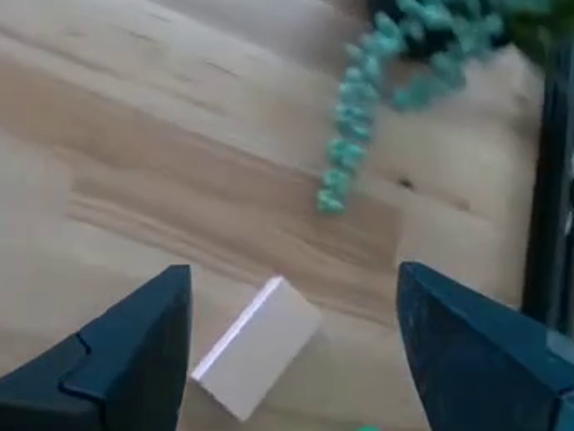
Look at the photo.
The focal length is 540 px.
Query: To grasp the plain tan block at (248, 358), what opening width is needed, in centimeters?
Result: Approx. 3.3 cm
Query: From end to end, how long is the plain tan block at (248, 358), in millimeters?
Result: Approx. 62 mm
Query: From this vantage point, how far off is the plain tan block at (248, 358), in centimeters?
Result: Approx. 24.9 cm
